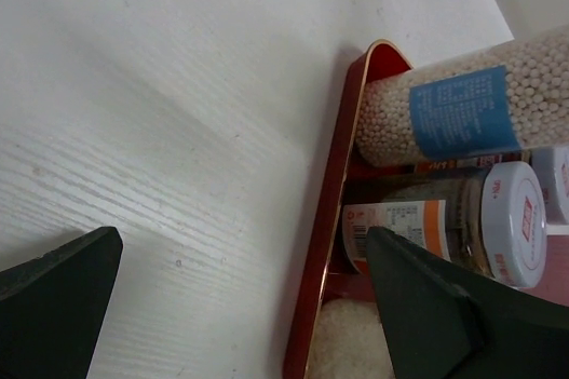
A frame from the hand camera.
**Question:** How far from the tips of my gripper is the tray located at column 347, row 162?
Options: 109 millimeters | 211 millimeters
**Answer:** 109 millimeters

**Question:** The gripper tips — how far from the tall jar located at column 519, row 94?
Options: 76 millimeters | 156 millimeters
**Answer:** 156 millimeters

